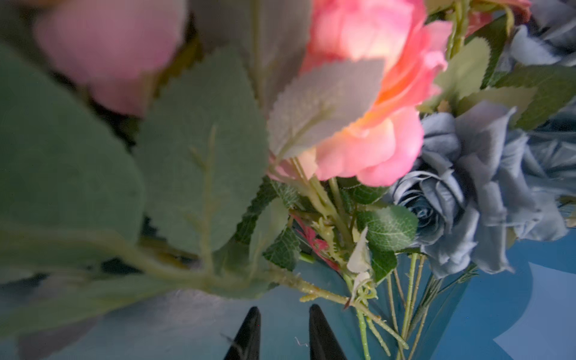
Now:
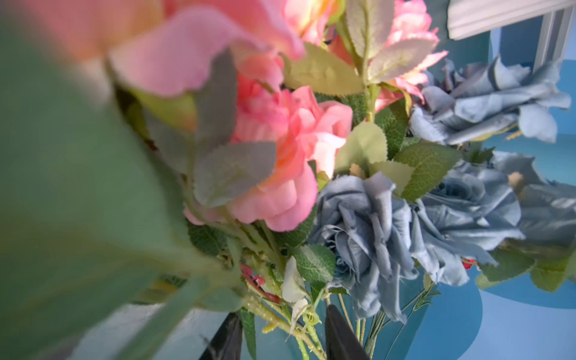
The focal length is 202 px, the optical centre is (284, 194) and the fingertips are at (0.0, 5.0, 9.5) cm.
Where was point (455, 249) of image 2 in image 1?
[564, 191]
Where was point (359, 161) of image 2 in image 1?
[449, 97]
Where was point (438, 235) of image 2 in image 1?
[545, 177]
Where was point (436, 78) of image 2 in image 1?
out of view
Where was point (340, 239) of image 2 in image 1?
[426, 187]
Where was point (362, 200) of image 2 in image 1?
[451, 142]
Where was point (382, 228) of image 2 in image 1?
[489, 165]
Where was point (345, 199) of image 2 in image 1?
[430, 143]
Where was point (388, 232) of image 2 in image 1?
[494, 170]
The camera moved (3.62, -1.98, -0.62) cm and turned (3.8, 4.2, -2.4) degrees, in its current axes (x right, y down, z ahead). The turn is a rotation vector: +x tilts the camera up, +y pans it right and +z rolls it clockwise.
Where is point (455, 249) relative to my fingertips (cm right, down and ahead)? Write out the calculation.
Same point in image 1: (564, 191)
Lens distortion: small
Corrected for the turn = (564, 191) rotated by (-3.8, -4.2, 2.4) degrees = (525, 214)
Disparity in x = 525 - 455 = 70 px
Pixels from centre = 525 - 284 = 241 px
Depth = (focal length × move right - pixels from centre × move ahead) / disparity = (202 × 3.62 - 241 × (-0.62)) / 70 = (731.24 - (-149.42)) / 70 = 880.66 / 70 = 12.6 cm
Right of the camera ≈ 10.7 cm
Down from the camera ≈ 3.2 cm
From the fingertips = (right, down, depth) - fingertips = (10.7, 3.2, 12.6) - (0.0, 5.0, 9.5) = (10.7, -1.8, 3.1) cm
Is that point where the fingertips would close? no
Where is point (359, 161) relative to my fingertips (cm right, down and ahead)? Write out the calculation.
Same point in image 1: (449, 97)
Lens distortion: small
Corrected for the turn = (449, 97) rotated by (-3.8, -4.2, 2.4) degrees = (425, 124)
Disparity in x = 425 - 359 = 66 px
Pixels from centre = 425 - 284 = 141 px
Depth = (focal length × move right - pixels from centre × move ahead) / disparity = (202 × 3.62 - 141 × (-0.62)) / 66 = (731.24 - (-87.42)) / 66 = 818.66 / 66 = 12.4 cm
Right of the camera = (x - centre x) × depth / focal length = (359 - 284) × 12.4 / 202 = 4.6 cm
Down from the camera = (y - centre y) × depth / focal length = (161 - 194) × 12.4 / 202 = -2.0 cm
From the fingertips = (right, down, depth) - fingertips = (4.6, -2.0, 12.4) - (0.0, 5.0, 9.5) = (4.6, -7.0, 2.9) cm
Is that point where the fingertips would close? no
